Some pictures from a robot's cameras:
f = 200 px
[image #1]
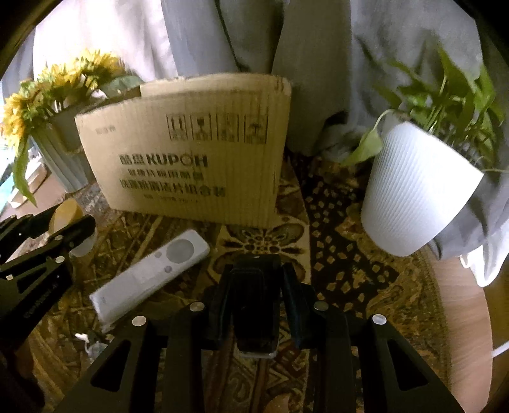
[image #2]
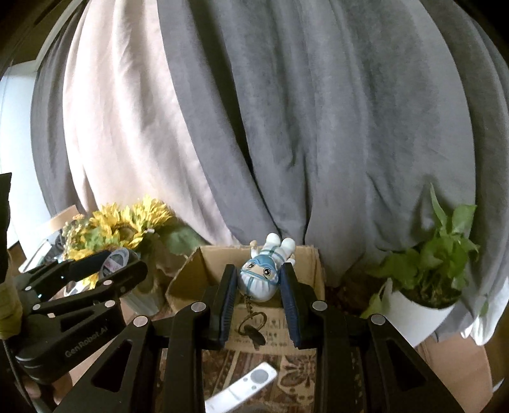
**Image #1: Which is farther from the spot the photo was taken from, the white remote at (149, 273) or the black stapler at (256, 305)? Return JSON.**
{"result": "white remote"}

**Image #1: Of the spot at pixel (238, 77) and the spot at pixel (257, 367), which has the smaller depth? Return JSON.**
{"result": "spot at pixel (257, 367)"}

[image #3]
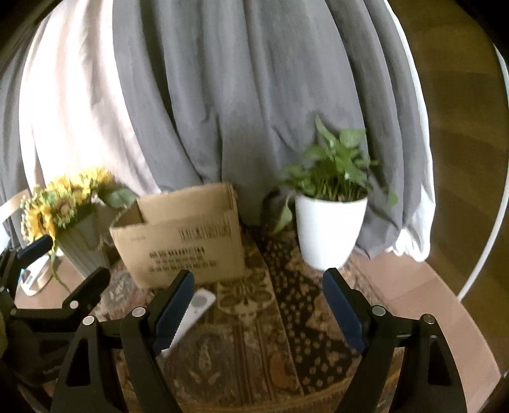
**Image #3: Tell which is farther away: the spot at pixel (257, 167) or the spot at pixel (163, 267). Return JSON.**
{"result": "spot at pixel (257, 167)"}

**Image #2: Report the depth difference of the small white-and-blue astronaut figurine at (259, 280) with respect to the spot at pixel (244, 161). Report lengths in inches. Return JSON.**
{"result_in": -7.6}

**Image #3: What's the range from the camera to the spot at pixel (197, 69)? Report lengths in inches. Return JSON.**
{"result_in": 12.1}

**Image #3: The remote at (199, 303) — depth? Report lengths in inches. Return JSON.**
{"result_in": 11.9}

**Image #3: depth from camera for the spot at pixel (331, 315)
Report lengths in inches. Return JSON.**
{"result_in": 10.7}

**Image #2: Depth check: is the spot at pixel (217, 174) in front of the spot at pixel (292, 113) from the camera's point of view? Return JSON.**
{"result": false}

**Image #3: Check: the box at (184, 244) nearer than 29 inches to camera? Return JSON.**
{"result": true}

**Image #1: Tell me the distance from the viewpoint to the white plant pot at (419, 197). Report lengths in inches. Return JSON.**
{"result_in": 5.5}

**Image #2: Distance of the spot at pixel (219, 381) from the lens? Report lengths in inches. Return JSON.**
{"result_in": 9.5}

